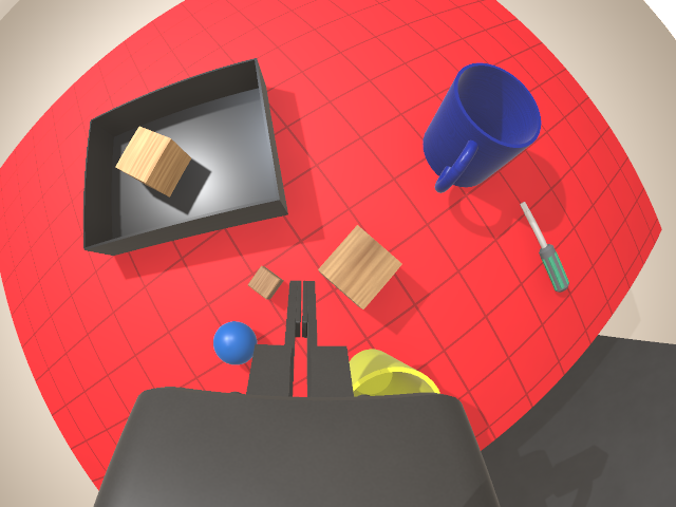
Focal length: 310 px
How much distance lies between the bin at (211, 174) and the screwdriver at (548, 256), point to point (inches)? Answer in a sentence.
The estimated distance from the screwdriver at (548, 256) to the bin at (211, 174) is 14.3 in.

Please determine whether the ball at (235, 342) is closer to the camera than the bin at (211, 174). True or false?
true

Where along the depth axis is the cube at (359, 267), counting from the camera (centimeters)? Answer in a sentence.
In this image, the depth of the cube at (359, 267) is roughly 23.8 cm.

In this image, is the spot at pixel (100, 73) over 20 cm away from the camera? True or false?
true

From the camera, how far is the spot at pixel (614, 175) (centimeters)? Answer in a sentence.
Measured from the camera, the spot at pixel (614, 175) is 30.8 cm away.

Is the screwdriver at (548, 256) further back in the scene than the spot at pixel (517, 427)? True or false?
false

